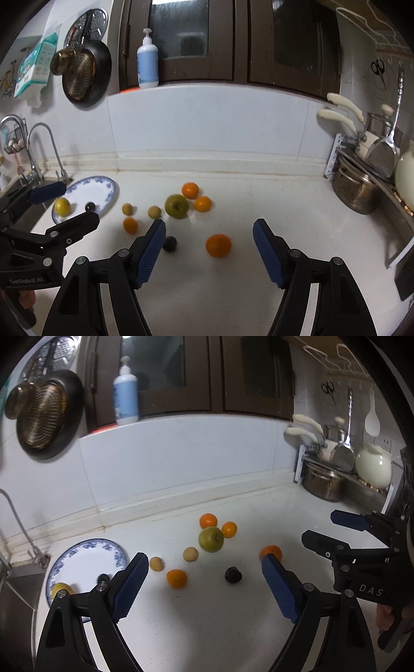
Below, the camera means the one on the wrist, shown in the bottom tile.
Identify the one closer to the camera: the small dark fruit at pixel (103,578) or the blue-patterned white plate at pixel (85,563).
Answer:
The small dark fruit is the nearer one.
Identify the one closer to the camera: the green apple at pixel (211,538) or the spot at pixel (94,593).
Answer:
The spot at pixel (94,593) is the nearer one.
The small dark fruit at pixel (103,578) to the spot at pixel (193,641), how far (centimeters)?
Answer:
Just about 17.8 centimeters.
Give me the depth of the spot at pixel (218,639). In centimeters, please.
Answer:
Close to 16.2 centimeters.
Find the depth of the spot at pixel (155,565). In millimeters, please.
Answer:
Approximately 255 millimeters.
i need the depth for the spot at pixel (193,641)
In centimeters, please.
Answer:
Close to 16.1 centimeters.
